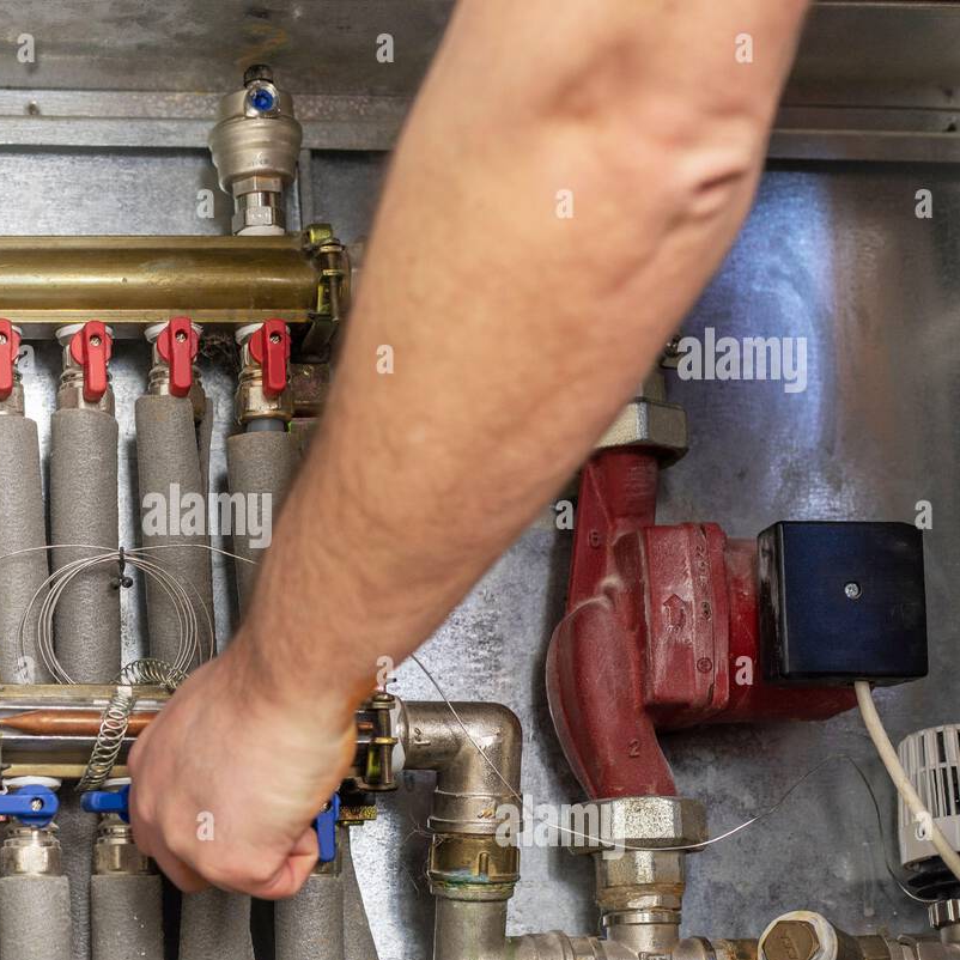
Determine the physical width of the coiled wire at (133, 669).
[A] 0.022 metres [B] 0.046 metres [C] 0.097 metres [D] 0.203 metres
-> C
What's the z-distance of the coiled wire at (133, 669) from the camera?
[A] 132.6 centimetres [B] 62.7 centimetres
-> A
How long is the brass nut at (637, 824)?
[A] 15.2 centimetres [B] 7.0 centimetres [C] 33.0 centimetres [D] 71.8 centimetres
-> B
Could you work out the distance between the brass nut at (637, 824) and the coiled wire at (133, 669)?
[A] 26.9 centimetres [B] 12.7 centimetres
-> A
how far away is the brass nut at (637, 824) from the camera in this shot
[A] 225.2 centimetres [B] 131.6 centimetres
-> B
